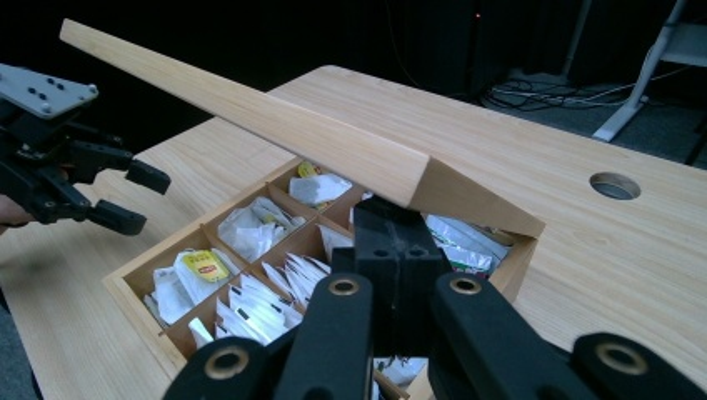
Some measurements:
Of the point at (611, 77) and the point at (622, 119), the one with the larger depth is the point at (611, 77).
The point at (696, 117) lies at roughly 168 centimetres from the camera.
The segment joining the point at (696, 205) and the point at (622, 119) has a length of 158 centimetres.
